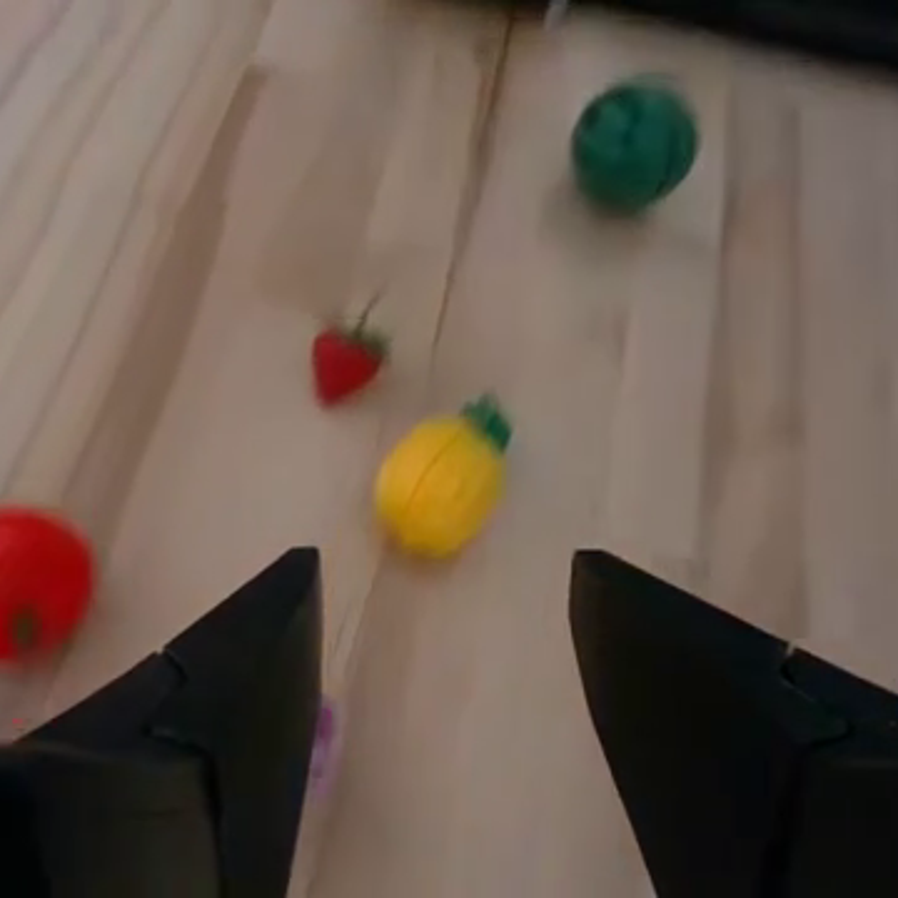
Horizontally, the gripper falls on this side of the little round toy at (x=8, y=572) in the photo: right
The horizontal direction the little round toy at (x=8, y=572) must move in the image to reach the yellow toy at (x=440, y=477) is right.
